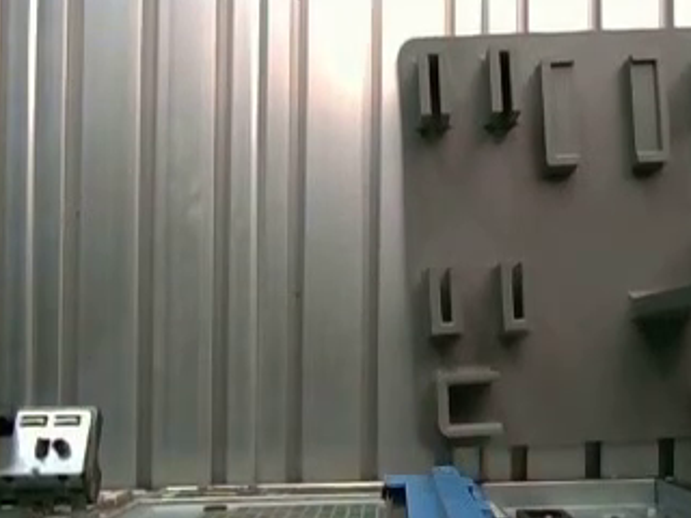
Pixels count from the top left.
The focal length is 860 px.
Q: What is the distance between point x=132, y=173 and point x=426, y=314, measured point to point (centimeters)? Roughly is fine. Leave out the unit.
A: 17
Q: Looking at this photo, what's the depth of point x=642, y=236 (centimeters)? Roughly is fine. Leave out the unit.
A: 44
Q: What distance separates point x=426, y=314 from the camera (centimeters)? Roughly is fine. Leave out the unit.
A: 45
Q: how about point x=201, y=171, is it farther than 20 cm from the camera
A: Yep
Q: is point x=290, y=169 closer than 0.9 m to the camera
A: Yep
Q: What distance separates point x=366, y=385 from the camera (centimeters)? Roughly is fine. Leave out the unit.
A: 45
